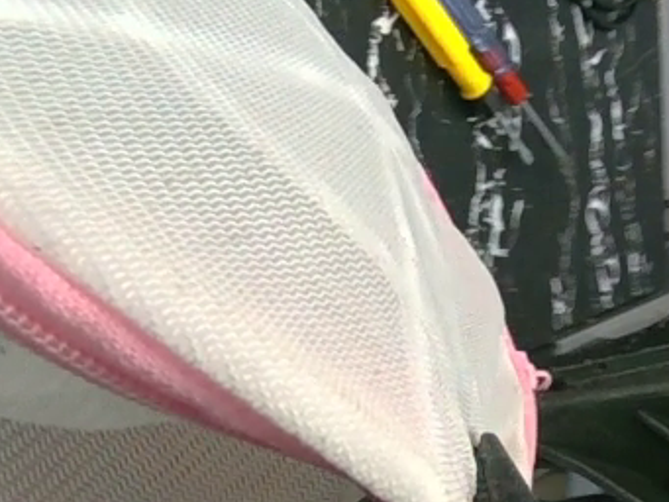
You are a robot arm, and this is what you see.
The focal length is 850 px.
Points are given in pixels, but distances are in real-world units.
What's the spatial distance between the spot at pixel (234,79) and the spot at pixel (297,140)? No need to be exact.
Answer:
12 mm
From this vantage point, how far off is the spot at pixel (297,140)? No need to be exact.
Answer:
127 mm
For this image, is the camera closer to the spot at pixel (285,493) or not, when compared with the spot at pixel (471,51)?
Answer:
yes
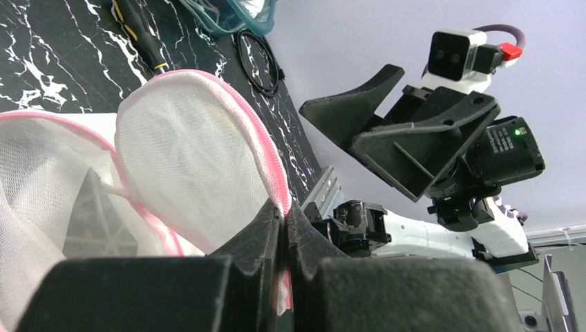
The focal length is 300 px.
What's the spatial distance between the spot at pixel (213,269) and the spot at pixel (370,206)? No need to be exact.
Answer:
482 mm
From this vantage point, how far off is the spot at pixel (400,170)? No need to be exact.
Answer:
232 mm
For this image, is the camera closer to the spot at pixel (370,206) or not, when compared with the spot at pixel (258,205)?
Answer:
no
